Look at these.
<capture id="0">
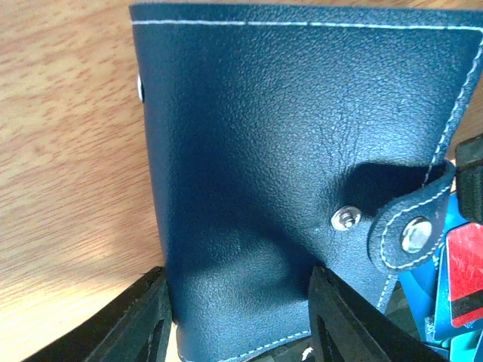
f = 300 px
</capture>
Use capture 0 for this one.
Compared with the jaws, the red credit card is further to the right in the image.
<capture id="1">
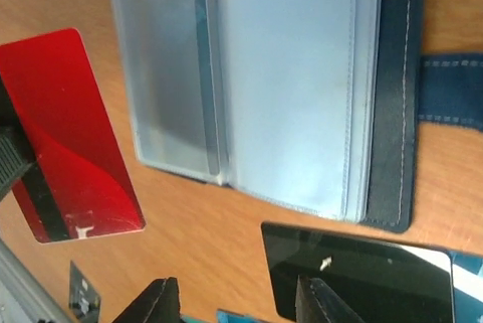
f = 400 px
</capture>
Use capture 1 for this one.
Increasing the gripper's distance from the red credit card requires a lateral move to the right.
